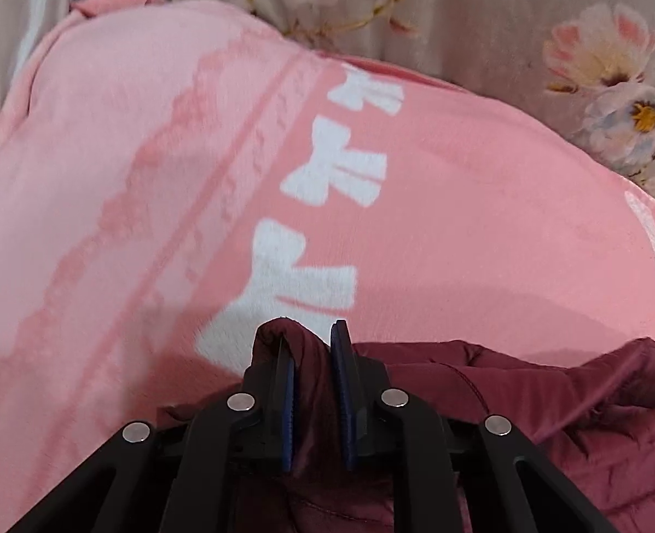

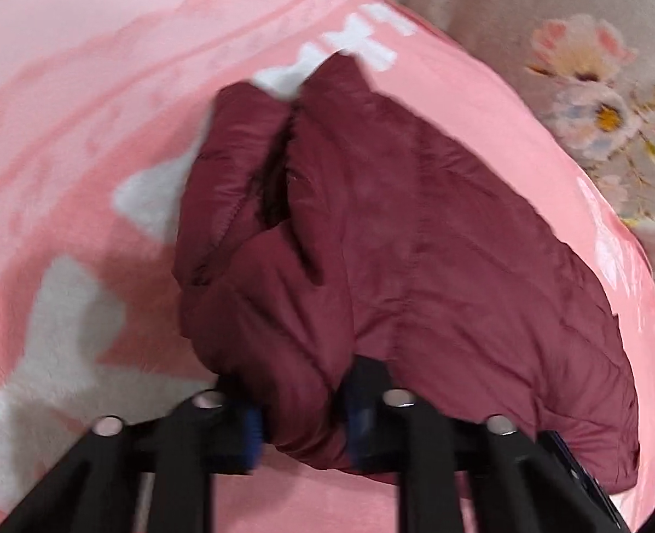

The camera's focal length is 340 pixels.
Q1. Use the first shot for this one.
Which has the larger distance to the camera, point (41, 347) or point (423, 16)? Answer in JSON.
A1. {"answer": "point (423, 16)"}

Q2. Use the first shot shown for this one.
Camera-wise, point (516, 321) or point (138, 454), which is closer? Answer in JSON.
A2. {"answer": "point (138, 454)"}

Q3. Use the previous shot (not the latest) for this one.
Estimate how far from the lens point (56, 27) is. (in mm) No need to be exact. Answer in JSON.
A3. {"answer_mm": 249}

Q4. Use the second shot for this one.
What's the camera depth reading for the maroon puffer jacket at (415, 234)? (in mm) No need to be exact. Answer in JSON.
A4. {"answer_mm": 168}

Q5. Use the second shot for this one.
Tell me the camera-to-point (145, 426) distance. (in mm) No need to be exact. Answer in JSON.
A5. {"answer_mm": 70}

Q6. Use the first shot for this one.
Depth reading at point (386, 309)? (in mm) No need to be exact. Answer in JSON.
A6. {"answer_mm": 244}

